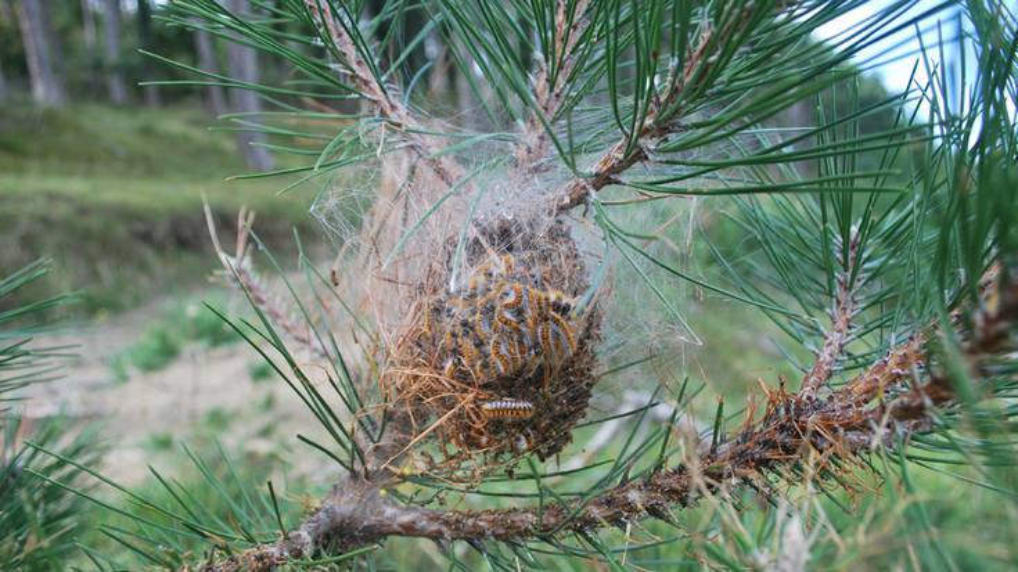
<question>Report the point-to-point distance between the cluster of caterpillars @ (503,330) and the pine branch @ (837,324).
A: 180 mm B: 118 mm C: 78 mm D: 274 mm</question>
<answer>A</answer>
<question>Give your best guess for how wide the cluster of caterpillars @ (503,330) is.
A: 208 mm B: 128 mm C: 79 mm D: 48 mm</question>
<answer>C</answer>
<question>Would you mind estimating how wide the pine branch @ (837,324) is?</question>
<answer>11 mm</answer>
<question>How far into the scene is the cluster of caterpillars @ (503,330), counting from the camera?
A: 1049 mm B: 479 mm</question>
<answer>B</answer>
